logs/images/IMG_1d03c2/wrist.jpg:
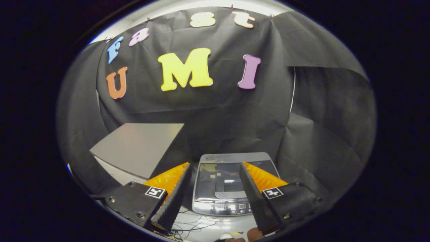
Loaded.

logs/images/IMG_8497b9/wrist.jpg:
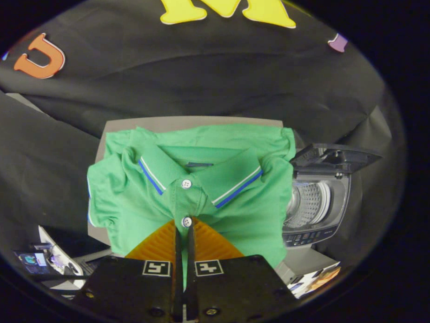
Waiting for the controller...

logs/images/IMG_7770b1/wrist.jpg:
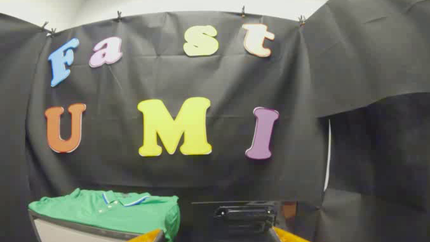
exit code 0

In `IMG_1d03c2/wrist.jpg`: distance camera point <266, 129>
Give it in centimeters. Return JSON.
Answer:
{"value_cm": 89.0}
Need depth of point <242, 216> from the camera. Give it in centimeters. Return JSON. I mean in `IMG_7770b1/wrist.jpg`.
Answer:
{"value_cm": 60.3}
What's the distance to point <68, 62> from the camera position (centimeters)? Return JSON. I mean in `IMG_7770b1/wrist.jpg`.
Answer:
{"value_cm": 107.4}
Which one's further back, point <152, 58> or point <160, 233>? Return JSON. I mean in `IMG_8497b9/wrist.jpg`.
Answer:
{"value": "point <152, 58>"}
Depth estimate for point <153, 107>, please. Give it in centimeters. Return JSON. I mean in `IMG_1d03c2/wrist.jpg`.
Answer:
{"value_cm": 73.1}
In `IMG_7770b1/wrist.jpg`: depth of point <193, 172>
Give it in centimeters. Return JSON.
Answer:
{"value_cm": 101.9}
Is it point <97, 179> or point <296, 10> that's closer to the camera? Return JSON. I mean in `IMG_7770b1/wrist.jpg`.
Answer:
{"value": "point <97, 179>"}
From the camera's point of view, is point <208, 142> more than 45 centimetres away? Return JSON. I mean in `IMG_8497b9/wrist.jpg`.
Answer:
{"value": false}
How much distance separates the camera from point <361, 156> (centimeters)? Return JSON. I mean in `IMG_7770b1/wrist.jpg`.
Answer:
{"value_cm": 74.0}
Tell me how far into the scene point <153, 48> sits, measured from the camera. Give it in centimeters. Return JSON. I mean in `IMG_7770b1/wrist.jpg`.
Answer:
{"value_cm": 110.5}
